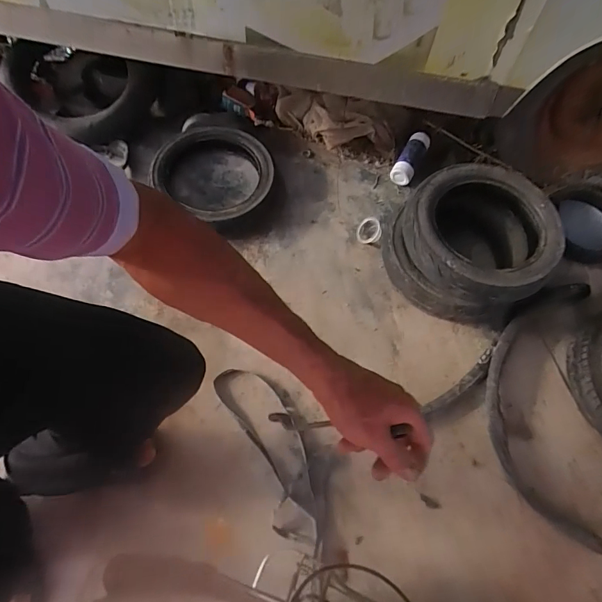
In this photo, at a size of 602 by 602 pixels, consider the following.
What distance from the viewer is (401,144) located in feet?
4.017

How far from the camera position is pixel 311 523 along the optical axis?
32.05 inches

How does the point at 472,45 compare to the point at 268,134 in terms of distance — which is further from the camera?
the point at 268,134

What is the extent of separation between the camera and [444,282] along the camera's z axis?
3.017 ft

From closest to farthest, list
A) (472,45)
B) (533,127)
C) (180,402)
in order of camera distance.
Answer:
1. (180,402)
2. (472,45)
3. (533,127)

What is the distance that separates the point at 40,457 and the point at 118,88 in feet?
3.546

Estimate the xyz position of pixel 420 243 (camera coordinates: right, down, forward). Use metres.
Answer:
(0.277, -0.133, 0.931)

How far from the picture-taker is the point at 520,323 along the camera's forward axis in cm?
101.6

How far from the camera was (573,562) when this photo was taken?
821 millimetres

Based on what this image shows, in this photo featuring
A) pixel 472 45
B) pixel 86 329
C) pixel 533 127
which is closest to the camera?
pixel 86 329

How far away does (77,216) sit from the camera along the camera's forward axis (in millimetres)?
293

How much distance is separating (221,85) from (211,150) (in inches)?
7.58

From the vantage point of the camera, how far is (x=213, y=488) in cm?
83.9

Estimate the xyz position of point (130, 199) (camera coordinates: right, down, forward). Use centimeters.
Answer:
(-13.8, -8.2, 32.5)

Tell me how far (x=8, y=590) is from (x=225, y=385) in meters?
0.516

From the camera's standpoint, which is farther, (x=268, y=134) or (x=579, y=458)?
(x=268, y=134)

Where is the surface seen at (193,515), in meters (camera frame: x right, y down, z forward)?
(-0.219, 0.436, 0.814)

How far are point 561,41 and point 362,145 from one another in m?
0.524

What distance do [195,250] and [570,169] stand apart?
127.8 centimetres

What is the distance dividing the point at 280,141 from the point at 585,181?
93.9cm

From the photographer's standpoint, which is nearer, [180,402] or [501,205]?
[180,402]

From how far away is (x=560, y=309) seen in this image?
1.039 metres

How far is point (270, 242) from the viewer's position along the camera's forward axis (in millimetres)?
1113
